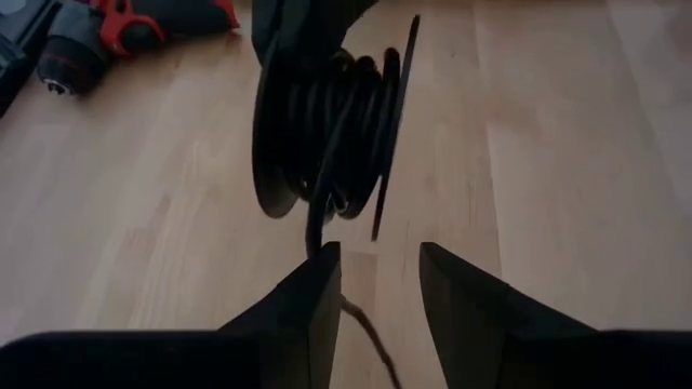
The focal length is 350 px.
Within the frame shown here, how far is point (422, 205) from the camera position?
264mm

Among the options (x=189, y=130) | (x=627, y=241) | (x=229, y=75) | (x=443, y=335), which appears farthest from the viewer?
(x=229, y=75)

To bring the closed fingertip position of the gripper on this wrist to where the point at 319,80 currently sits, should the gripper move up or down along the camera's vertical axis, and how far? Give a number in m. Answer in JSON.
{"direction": "up", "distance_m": 0.049}

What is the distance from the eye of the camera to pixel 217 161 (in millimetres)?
300

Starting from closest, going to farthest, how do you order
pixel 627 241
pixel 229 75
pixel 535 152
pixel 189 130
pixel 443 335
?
1. pixel 443 335
2. pixel 627 241
3. pixel 535 152
4. pixel 189 130
5. pixel 229 75

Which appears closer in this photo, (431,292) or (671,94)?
(431,292)

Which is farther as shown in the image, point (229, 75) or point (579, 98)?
point (229, 75)

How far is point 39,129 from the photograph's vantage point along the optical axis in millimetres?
337

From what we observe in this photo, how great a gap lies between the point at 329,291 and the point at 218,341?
0.148 ft

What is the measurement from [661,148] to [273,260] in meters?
0.307

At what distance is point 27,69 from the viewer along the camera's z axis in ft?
1.212

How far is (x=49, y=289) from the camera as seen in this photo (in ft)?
0.862

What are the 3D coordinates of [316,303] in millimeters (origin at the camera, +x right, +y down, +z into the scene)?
(-6, 20, 67)

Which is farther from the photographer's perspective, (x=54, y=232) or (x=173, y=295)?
(x=54, y=232)

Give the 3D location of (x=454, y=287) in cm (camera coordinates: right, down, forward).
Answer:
(2.4, 2.0, 7.8)

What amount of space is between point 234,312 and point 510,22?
361 millimetres

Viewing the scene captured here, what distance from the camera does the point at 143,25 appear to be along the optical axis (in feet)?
1.127

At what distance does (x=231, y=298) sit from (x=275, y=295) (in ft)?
0.640

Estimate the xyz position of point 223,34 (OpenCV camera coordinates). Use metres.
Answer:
(-0.134, -0.176, 0.374)

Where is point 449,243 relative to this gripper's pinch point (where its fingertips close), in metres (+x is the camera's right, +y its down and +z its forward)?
(0.062, 0.014, 0.140)

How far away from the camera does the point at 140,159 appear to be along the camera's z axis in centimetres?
31.0

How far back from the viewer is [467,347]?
0.239ft

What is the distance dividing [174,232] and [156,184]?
2.06 inches

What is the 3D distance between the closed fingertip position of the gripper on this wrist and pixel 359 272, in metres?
0.140

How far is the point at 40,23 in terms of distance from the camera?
0.386 m

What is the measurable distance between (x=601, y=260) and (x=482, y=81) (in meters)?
0.173

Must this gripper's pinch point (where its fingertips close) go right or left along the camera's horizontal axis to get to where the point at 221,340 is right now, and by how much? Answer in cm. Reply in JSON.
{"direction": "left", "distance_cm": 2.3}
